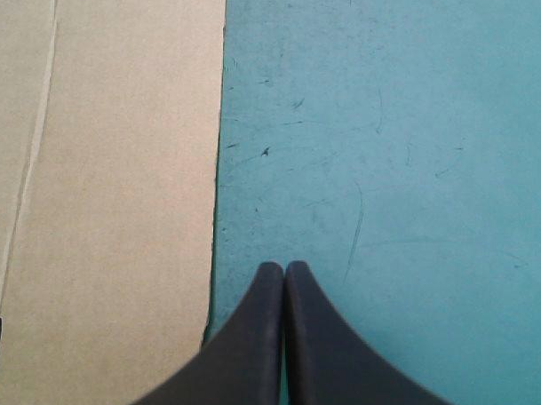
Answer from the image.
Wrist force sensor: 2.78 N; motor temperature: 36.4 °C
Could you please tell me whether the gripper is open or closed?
It looks closed.
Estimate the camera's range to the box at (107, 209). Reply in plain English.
From the lens, the box at (107, 209) is about 23.0cm away.
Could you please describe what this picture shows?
A dark gripper points in from the bottom edge over a scratched teal surface, with a piece of brown cardboard on the left.
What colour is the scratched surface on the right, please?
Teal, or blue-green.
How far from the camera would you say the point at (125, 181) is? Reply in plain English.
Along the camera's viewing axis, the point at (125, 181) is 23.4cm out.
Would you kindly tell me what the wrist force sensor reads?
2.78 N
